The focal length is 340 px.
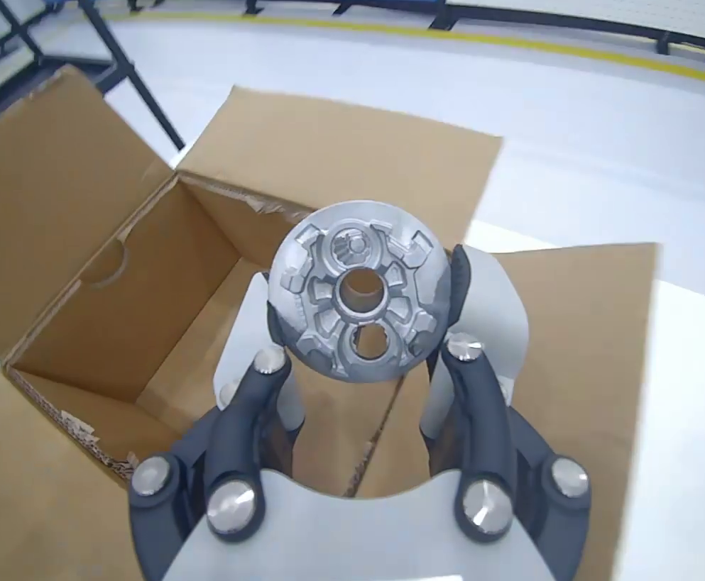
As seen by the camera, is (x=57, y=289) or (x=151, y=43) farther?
(x=151, y=43)

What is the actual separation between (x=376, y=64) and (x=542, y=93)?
908 millimetres

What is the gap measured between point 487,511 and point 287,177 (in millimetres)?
296

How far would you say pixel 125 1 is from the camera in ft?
9.121

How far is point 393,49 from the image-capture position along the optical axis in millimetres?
1845

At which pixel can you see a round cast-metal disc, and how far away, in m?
[328,282], 0.103 m

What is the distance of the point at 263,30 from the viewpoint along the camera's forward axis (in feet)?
7.219

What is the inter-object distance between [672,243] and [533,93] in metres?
0.923

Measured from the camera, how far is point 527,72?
5.109 feet

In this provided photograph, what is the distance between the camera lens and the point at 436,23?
187.9cm

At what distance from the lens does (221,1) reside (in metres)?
2.513

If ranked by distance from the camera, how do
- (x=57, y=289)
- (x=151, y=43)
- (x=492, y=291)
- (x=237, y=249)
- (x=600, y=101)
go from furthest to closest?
(x=151, y=43) → (x=600, y=101) → (x=237, y=249) → (x=57, y=289) → (x=492, y=291)

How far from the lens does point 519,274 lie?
19.9 centimetres

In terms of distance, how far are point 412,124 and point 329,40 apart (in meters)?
2.230

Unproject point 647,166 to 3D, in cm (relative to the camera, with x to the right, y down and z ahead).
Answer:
(116.1, -47.6, 119.6)

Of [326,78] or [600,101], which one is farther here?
[326,78]

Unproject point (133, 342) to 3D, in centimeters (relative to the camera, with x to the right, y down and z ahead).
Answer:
(-23.8, 5.8, 38.7)

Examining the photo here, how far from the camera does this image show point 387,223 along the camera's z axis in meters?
0.104
